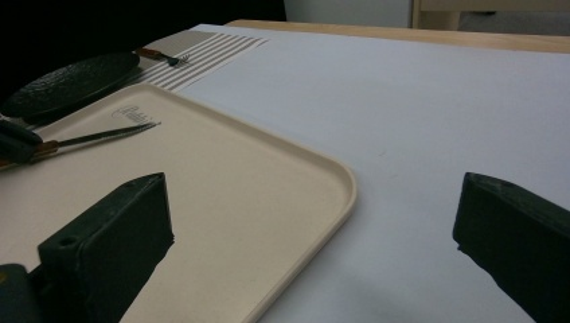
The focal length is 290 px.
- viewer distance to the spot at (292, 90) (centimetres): 33.3
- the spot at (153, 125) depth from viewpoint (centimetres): 32.7
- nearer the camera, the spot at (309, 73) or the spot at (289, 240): spot at (289, 240)
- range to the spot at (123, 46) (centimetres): 81.4
